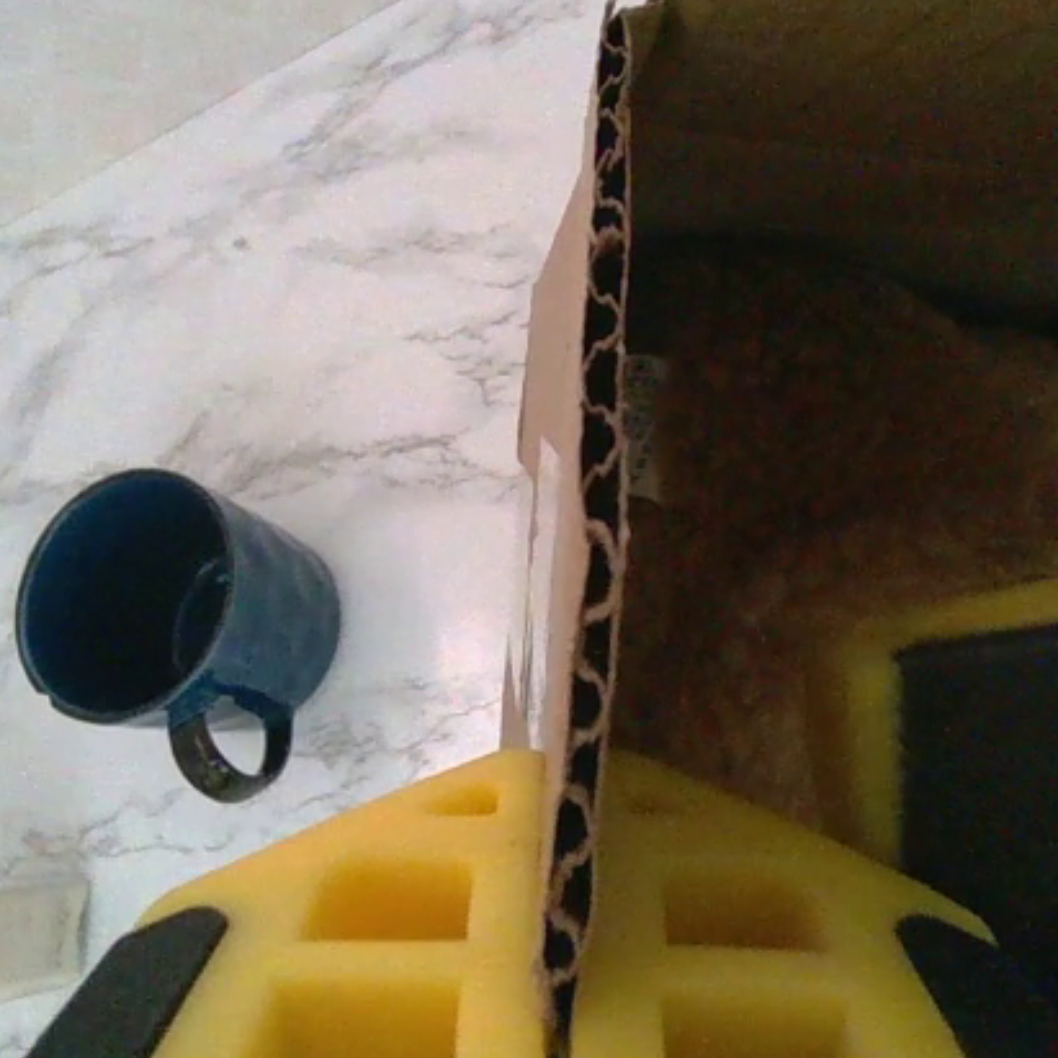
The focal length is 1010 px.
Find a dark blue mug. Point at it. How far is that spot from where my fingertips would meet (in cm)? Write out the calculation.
Where the fingertips would meet: pixel (560, 809), depth ≈ 9.5 cm
Dark blue mug: pixel (178, 613), depth ≈ 42.7 cm
Forward = object depth - fingertip depth = 42.7 - 9.5 = 33.2 cm
Right of the fingertips ≈ -15.9 cm
Down from the fingertips ≈ 2.1 cm
Total distance = √(forward² + right² + down²) = √(33.2² + (-15.9)² + 2.1²) = 36.9 cm
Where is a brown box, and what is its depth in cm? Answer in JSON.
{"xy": [1030, 93], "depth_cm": 9.9}
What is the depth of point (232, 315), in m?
0.477
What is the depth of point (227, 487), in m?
0.449
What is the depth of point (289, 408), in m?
0.452
